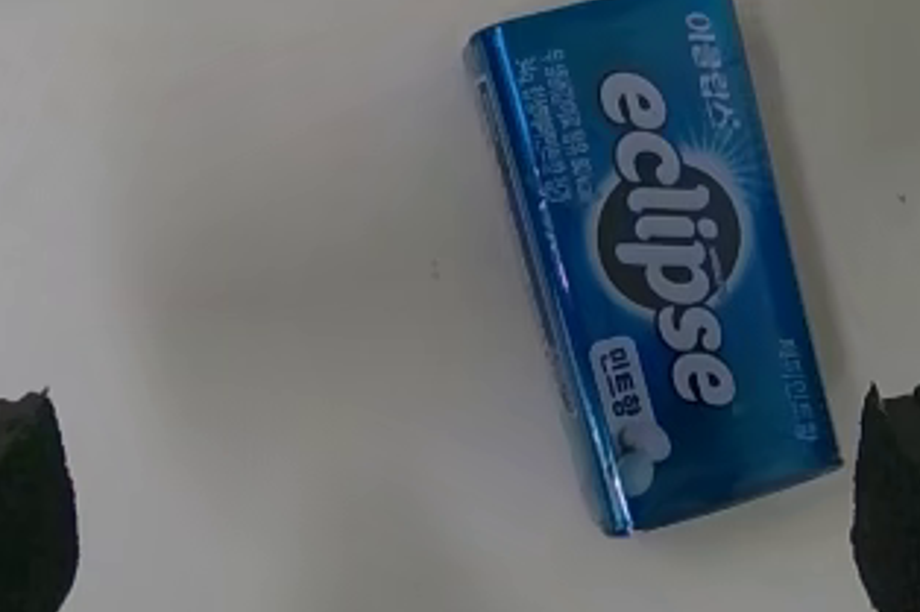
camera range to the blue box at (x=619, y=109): 0.17 metres
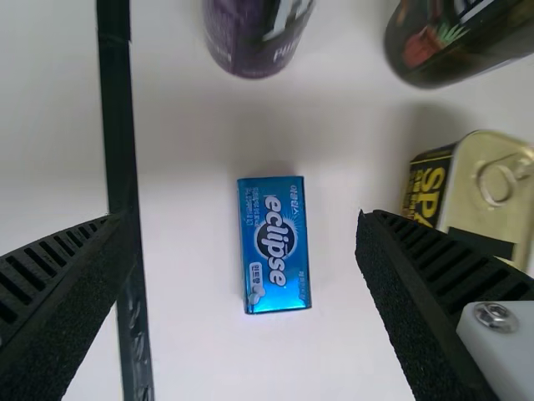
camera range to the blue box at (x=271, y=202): 0.18 metres
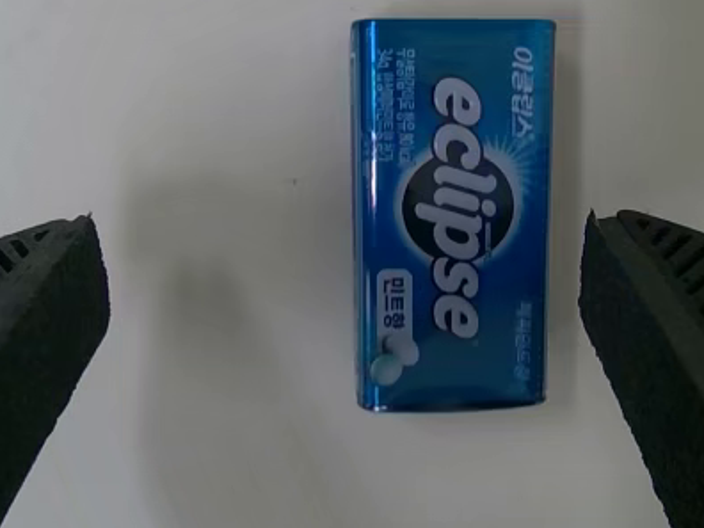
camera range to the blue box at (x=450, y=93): 0.13 metres
